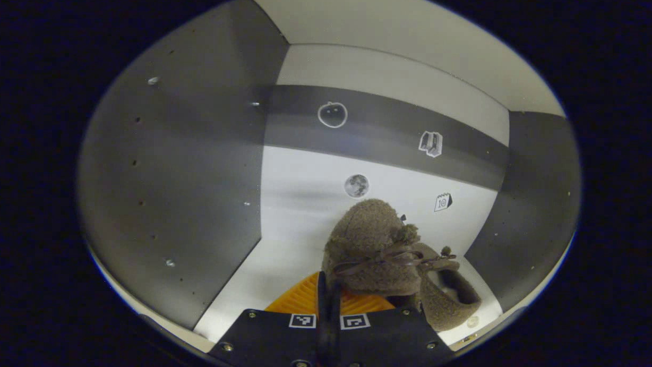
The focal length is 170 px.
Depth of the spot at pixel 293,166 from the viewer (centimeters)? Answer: 24.4 centimeters
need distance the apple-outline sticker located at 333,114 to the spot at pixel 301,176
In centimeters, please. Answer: 11.2 centimeters
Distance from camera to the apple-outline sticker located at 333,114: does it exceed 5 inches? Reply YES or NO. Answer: YES
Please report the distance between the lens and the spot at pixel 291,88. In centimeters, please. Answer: 20.1 centimeters
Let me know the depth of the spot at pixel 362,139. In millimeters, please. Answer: 233 millimeters
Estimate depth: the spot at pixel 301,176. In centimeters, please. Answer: 25.0 centimeters
